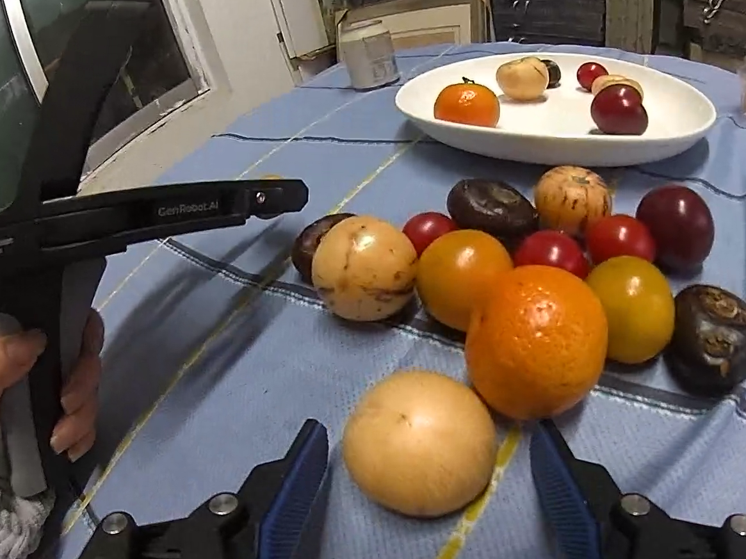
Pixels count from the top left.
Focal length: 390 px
Question: Taking min over x of the image's centre point and the white plate at x=681, y=116, which would be picked, the centre or the object?
Answer: The centre

Question: Setting something down next to the large tan round fruit at x=417, y=445 but not between the large tan round fruit at x=417, y=445 and the wrinkled dark fruit at x=713, y=353, which side of the large tan round fruit at x=417, y=445 should it go, left or right?
Answer: Left

Question: With the camera held level facing south, which way from centre lies the white plate at x=681, y=116, east or west?
Answer: West

Question: If a tool must reach the wrinkled dark fruit at x=713, y=353 from the side facing the large tan round fruit at x=417, y=445, is that right or left, from the camera's view?
Answer: Left

